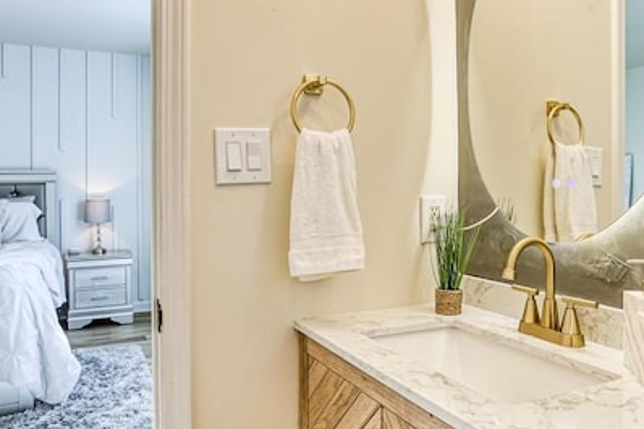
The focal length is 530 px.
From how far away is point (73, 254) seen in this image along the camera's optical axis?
4.89m

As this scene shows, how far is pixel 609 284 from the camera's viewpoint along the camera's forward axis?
43.9 inches

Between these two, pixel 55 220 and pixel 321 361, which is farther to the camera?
pixel 55 220

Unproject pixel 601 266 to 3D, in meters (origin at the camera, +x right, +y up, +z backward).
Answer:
(0.60, -0.11, -1.13)

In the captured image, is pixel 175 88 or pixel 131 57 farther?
pixel 131 57

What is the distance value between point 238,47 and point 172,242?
0.47 meters

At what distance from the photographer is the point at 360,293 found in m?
1.40

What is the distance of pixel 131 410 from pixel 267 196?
2.18 meters

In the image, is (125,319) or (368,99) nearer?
(368,99)

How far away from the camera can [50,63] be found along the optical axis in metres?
4.72

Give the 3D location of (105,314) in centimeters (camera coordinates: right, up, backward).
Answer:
(-187, -86, -474)

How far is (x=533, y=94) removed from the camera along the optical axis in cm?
129

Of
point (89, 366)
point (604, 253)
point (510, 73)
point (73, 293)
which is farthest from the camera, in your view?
point (73, 293)

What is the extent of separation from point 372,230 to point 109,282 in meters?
3.90

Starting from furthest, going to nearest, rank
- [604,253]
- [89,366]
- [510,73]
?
[89,366] → [510,73] → [604,253]

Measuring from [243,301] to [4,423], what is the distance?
2.25 meters

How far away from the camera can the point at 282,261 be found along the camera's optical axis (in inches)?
51.2

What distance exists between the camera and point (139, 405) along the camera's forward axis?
3009 mm

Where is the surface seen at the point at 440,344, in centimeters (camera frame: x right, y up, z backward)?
(29, -31, -132)

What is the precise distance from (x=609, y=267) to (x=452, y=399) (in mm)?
520

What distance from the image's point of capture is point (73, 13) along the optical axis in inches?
147

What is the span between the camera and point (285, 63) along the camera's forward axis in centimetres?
128

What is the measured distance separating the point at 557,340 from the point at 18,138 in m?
4.82
